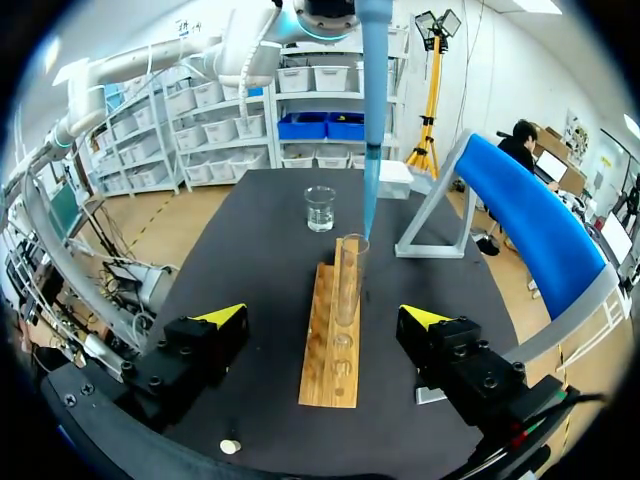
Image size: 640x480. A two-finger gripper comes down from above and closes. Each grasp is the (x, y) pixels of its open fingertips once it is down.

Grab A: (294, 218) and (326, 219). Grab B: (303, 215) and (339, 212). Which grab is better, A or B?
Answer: B

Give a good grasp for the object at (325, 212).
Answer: [[303, 213], [335, 214]]

